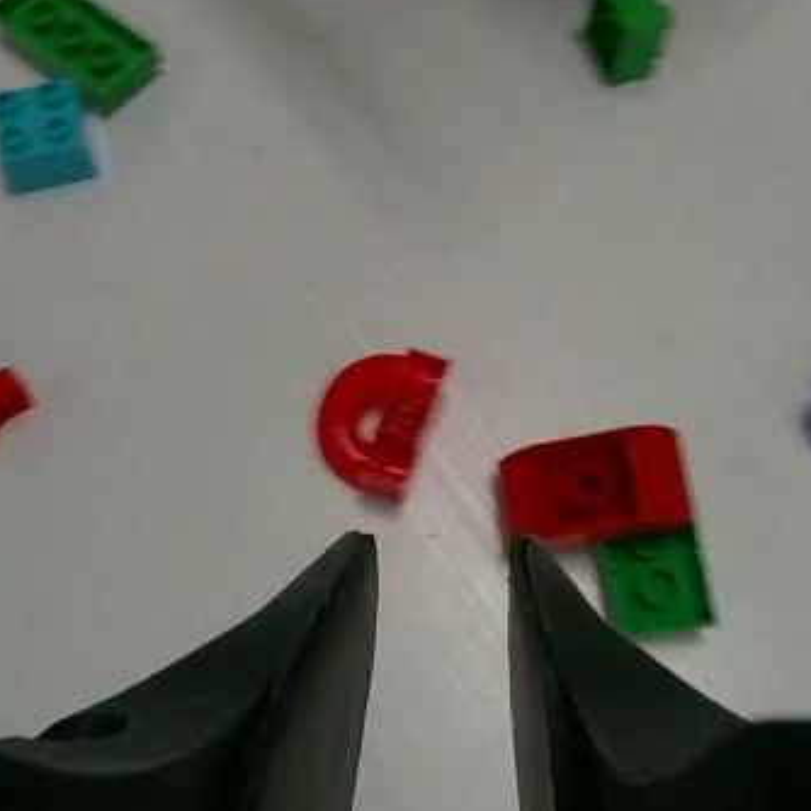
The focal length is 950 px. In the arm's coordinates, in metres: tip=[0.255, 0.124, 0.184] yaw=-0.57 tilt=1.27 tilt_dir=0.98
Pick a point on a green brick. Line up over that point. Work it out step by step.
Green brick: pixel (47, 18)
Where the gripper would land: (416, 694)
Gap right in the picture ≈ -0.158 m
Gap up in the picture ≈ 0.259 m
Picture right, in the arm's axes = (cos(yaw), sin(yaw)) = (cos(-0.57), sin(-0.57)) = (0.842, -0.540)
Picture up, in the arm's axes = (-sin(yaw), cos(yaw)) = (0.540, 0.842)
Move = gap right × picture right + gap up × picture up = -0.158 × (0.842, -0.540) + 0.259 × (0.540, 0.842) = (0.007, 0.303) m
New position = tip + move = (0.255, 0.124) + (0.007, 0.303) = (0.262, 0.427) m
Distance to move = √(0.007² + 0.303²) = 0.303 m
Already lined up (within 0.02 m)? 0.303 ≥ 0.02, so no
